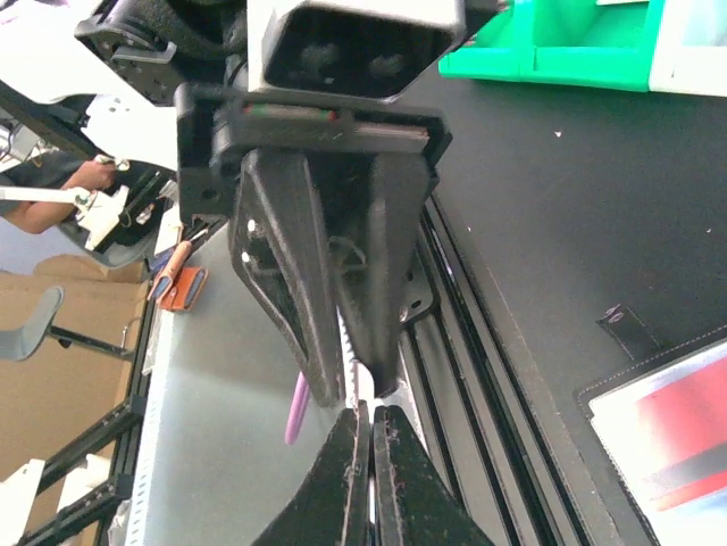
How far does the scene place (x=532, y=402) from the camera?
308mm

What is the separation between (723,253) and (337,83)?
0.273 m

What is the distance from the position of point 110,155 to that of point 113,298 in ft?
8.839

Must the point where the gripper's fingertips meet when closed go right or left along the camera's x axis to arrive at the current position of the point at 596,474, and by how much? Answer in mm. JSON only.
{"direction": "right", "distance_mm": 139}

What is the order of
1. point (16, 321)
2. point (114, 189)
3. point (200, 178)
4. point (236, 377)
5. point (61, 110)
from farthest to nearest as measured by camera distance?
point (16, 321) > point (114, 189) > point (236, 377) > point (61, 110) > point (200, 178)

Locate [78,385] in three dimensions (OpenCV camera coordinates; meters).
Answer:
(-1.401, 0.553, 2.203)

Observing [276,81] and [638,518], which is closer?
[276,81]

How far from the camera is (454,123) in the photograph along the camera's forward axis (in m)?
0.501

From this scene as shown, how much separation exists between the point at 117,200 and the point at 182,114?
1.277 m

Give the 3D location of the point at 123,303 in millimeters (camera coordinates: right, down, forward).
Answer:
(-1491, 181, 2796)

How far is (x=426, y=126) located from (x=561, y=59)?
28.1 cm

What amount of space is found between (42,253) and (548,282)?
3004 mm

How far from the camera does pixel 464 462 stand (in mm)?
318

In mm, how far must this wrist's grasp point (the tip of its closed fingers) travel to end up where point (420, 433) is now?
275

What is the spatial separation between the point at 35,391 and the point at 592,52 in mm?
2507

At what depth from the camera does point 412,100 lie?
0.581 meters

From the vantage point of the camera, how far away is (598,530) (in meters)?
0.251

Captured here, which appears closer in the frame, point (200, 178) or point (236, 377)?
point (200, 178)

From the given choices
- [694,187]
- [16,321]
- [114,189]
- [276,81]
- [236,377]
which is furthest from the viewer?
[16,321]

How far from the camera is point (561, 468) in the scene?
278 millimetres

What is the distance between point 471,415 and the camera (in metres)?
0.331

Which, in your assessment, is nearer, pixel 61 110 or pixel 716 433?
pixel 716 433

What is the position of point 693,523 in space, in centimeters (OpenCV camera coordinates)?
(16.7, 12.5, 22.0)

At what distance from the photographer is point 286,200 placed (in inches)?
5.36

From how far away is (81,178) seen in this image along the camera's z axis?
1.227 meters

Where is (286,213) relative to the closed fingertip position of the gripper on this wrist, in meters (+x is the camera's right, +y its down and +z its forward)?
(-0.025, -0.052, 0.040)

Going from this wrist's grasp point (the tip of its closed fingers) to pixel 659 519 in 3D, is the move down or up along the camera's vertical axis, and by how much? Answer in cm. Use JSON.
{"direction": "down", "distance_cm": 9.4}
